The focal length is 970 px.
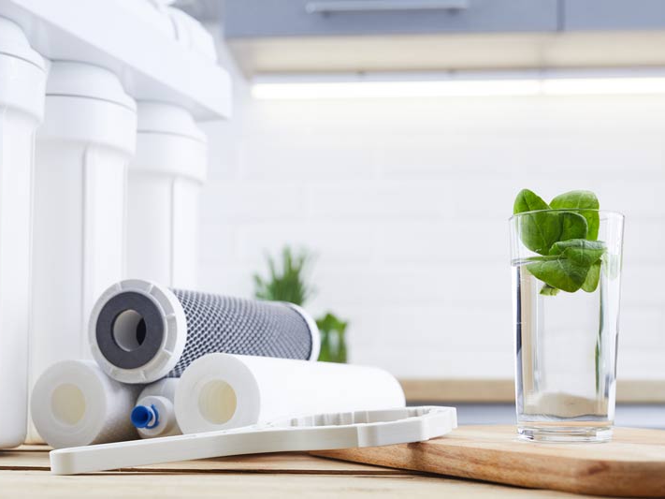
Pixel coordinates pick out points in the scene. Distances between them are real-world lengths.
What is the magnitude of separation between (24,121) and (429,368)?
1.70 meters

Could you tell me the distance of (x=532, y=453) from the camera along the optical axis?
1.70 feet

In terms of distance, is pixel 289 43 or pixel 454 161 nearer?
pixel 289 43

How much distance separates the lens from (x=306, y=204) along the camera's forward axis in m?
2.40

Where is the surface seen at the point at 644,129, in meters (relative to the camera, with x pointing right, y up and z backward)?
(0.76, 0.29, -2.37)

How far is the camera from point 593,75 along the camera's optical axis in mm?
2313

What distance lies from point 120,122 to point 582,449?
21.5 inches

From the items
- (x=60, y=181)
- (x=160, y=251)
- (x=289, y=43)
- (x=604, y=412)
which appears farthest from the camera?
(x=289, y=43)

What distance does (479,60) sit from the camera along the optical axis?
2.20 m

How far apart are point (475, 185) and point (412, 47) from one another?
1.50 ft

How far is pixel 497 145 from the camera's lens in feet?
7.86

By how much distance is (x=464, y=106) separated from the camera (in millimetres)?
2404

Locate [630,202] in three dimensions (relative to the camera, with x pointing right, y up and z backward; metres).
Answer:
(0.72, 0.11, -2.36)

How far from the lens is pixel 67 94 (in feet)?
2.89

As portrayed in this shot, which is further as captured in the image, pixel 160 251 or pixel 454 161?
pixel 454 161

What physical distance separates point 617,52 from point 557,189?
379 millimetres

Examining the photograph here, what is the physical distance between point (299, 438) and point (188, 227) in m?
0.60

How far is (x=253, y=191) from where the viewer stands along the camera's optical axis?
2417 millimetres

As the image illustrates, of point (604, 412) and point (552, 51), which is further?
point (552, 51)

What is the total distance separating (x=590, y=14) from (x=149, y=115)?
1.20 m

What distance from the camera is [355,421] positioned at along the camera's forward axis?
66 cm

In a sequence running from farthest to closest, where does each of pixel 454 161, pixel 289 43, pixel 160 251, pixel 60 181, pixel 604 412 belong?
pixel 454 161, pixel 289 43, pixel 160 251, pixel 60 181, pixel 604 412

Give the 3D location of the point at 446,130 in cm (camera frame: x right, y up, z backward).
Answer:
(28, 29, -240)
